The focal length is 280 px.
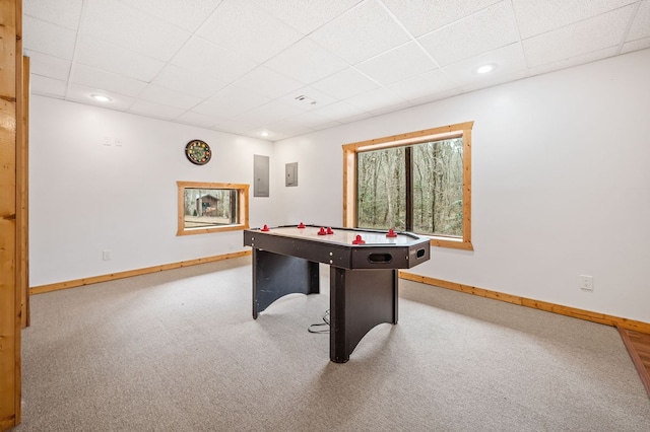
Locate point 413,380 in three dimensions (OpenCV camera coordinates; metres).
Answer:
(0.60, 1.11, 1.85)

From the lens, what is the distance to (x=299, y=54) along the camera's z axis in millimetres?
2609

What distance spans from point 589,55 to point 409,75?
164 centimetres

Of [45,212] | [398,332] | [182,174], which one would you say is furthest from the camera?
[182,174]

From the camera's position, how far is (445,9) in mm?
2008

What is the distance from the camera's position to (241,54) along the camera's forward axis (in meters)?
2.60

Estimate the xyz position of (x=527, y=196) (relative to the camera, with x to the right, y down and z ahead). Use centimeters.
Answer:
(231, -23, 314)

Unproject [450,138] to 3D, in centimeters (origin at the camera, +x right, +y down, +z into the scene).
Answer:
(175, -108, 384)

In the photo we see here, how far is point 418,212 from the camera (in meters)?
4.39

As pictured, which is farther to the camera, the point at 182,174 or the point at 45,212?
the point at 182,174

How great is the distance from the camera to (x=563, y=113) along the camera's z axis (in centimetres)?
290

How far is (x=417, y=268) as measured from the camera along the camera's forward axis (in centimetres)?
405

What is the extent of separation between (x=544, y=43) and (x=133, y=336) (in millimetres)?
4457

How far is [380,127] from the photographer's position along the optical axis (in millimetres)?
4465

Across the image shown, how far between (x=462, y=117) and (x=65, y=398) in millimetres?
4554

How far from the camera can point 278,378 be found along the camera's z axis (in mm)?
1874

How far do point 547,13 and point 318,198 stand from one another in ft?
13.0

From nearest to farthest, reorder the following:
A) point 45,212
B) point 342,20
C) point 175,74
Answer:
point 342,20, point 175,74, point 45,212

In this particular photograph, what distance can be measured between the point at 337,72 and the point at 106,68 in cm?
242

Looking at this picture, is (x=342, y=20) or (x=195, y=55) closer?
(x=342, y=20)

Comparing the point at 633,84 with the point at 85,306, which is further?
the point at 85,306

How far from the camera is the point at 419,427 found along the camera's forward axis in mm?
1468

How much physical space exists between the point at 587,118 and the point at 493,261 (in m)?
1.76
